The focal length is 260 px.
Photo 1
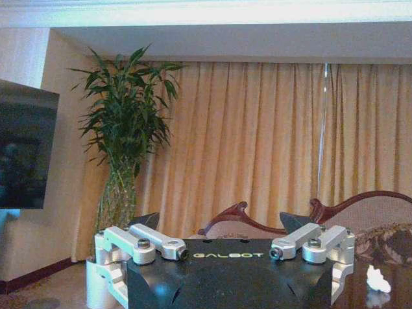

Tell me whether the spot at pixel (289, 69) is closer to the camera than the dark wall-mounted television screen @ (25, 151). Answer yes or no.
no
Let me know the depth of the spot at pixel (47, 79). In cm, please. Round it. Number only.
228
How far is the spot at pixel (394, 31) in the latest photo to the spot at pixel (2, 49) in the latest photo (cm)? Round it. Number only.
329
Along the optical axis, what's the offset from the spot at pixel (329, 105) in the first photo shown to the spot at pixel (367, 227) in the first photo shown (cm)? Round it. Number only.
-76
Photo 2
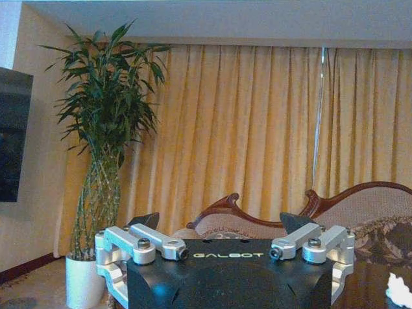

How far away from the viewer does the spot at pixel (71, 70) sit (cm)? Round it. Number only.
197
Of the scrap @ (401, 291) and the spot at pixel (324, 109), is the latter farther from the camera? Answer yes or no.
yes
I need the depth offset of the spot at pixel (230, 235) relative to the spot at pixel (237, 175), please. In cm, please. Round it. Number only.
-80
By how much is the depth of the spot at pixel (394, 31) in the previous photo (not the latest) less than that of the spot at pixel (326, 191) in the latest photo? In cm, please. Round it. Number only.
42
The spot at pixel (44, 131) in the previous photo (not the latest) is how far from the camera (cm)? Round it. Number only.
203
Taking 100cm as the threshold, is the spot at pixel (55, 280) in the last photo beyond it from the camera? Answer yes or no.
yes
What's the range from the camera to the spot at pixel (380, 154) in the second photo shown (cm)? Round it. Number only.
232
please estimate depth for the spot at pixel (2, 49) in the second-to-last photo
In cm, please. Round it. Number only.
233
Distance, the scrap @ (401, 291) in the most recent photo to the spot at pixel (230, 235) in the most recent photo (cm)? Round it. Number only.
123
